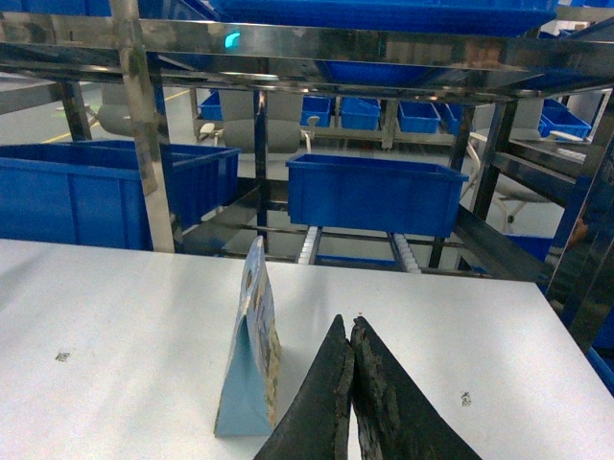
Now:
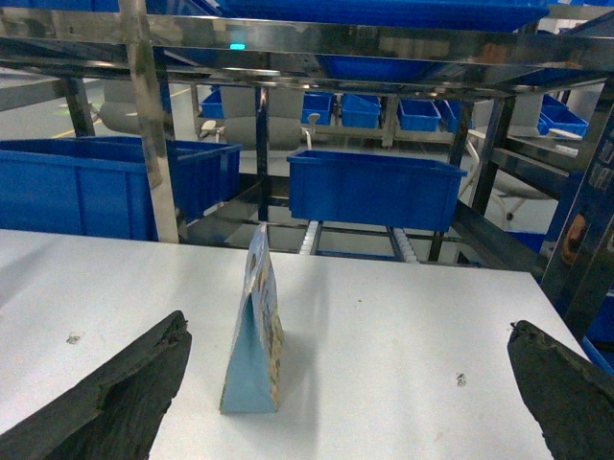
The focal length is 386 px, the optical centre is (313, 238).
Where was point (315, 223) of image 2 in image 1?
[314, 229]
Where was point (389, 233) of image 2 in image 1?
[389, 238]
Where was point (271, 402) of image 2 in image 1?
[268, 424]
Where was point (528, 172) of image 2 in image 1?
[531, 177]
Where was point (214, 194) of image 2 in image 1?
[212, 198]
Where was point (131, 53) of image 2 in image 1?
[124, 58]
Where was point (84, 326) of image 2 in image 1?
[75, 342]
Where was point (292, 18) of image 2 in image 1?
[290, 23]
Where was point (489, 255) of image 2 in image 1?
[491, 261]
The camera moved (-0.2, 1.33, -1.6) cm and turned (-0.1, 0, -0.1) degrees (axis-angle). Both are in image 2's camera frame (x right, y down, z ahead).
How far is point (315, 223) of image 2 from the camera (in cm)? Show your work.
Match in image 1: (314, 229)
Lens distortion: small
With the camera's turn undone = (314, 229) rotated by (0.1, 0, 0.1) degrees = (314, 228)
Shift in y = 228 - 223 = 5 px, too small to triangulate
Depth ≈ 101.8 cm
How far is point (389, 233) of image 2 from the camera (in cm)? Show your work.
Match in image 1: (389, 238)
Lens distortion: small
With the camera's turn undone = (389, 238) rotated by (0.1, 0, 0.1) degrees = (389, 237)
Shift in y = 237 - 233 = 4 px, too small to triangulate
Depth ≈ 105.8 cm
